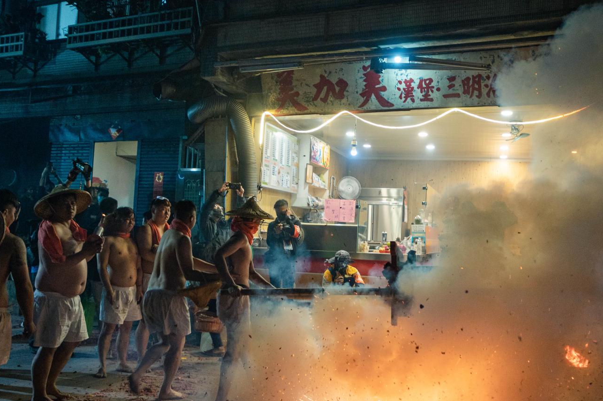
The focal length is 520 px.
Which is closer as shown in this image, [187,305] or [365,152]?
[187,305]

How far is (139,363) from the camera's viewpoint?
5756mm

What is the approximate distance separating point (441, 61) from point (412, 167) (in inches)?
310

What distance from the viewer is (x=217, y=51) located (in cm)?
1003

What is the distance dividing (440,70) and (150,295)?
20.5ft

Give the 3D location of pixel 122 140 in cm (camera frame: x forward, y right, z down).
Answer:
(1329, -451, -151)

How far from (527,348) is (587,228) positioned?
1287 millimetres

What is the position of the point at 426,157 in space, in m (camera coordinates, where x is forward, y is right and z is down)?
(15.78, 3.84, -1.31)

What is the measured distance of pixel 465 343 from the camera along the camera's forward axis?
486 cm

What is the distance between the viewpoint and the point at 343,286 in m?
7.05

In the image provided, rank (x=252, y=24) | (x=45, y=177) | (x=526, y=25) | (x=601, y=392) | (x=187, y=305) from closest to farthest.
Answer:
(x=601, y=392) < (x=187, y=305) < (x=526, y=25) < (x=252, y=24) < (x=45, y=177)

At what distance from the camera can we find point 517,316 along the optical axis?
4.81 meters

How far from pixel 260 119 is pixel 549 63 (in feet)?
18.0

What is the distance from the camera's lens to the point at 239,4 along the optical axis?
9939mm

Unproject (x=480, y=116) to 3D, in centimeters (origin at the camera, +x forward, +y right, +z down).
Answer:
(983, 344, -160)

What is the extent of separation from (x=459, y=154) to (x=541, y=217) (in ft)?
33.5

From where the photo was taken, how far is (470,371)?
4.81 m

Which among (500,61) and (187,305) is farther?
(500,61)

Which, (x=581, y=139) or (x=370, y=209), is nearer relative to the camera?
(x=581, y=139)

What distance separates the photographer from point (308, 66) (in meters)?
10.1

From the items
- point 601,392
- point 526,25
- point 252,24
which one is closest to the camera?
point 601,392

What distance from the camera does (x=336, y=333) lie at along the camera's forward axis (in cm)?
629

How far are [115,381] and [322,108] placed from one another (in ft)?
20.0
